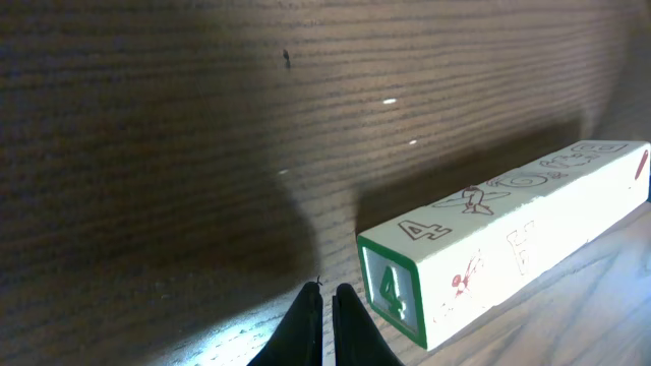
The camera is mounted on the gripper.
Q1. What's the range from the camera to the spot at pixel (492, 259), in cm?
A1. 10.1 centimetres.

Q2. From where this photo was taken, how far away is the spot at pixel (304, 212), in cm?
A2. 10.1 centimetres.

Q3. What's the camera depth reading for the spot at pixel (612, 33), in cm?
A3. 18.5 centimetres.

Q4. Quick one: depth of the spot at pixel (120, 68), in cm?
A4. 7.4 centimetres.

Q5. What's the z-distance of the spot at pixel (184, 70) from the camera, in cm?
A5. 8.0 centimetres.

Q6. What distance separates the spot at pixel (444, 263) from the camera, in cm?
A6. 9.1 centimetres.

